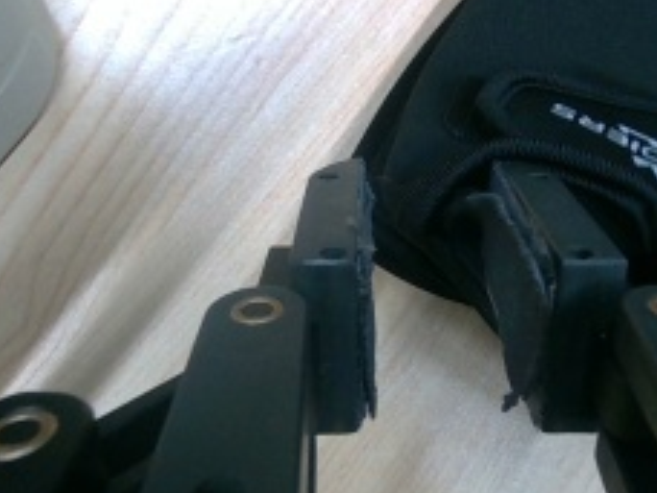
In this image, the depth of the point at x=151, y=211 is roughly 15.2cm.
The actual distance between the point at x=292, y=387 and the point at x=468, y=482 is close to 9.8cm.
The camera sees the point at x=344, y=468 at a depth of 14.5cm.
Between the point at x=278, y=240 and the point at x=327, y=330, the more distant from the lens is the point at x=278, y=240.
